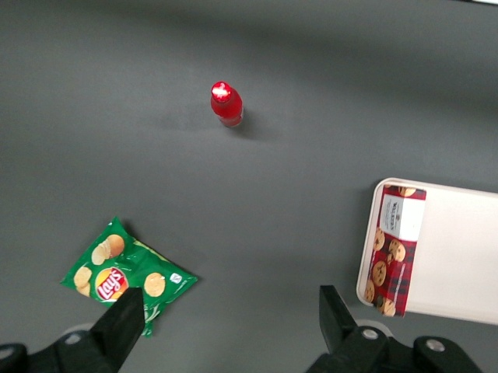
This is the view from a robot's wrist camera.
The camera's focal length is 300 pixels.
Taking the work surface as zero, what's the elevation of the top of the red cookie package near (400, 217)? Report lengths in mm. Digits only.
99
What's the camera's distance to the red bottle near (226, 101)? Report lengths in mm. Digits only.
424
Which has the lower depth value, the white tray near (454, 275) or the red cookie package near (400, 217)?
red cookie package
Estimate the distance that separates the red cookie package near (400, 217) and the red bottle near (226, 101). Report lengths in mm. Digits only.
358
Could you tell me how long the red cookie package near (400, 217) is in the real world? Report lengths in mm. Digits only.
229
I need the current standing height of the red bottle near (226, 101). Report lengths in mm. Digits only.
189
